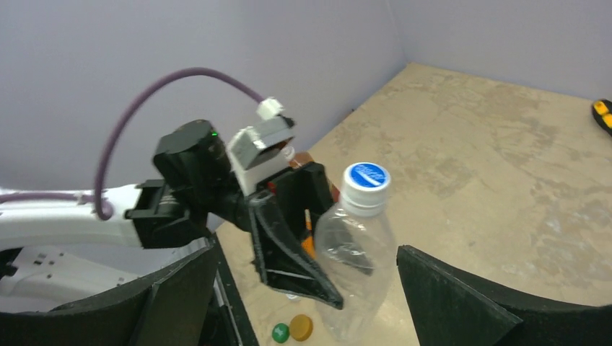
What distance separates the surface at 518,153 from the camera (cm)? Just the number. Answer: 52.9
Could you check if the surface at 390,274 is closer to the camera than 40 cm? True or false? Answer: True
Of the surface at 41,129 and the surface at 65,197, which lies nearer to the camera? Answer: surface at 65,197
